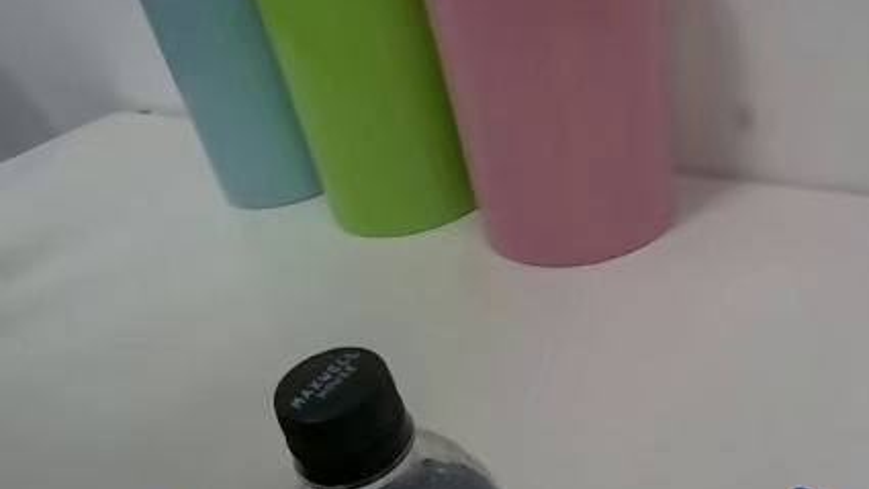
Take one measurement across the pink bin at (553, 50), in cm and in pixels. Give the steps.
Physical size ≈ 14.2 cm
Edge pixels: (455, 107), (665, 54)
Size in pixels = √((665 − 455)² + (107 − 54)²) = 217 px
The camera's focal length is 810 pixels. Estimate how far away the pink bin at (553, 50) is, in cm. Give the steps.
Distance = focal length × physical size / size in pixels = 810 × 14.2 / 217 = 53.0 cm
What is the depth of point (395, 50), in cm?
58.1
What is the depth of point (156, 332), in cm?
60.8
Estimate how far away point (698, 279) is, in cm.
52.7
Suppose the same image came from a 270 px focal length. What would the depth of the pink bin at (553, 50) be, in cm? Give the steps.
Distance = focal length × physical size / size in pixels = 270 × 14.2 / 217 = 17.7 cm
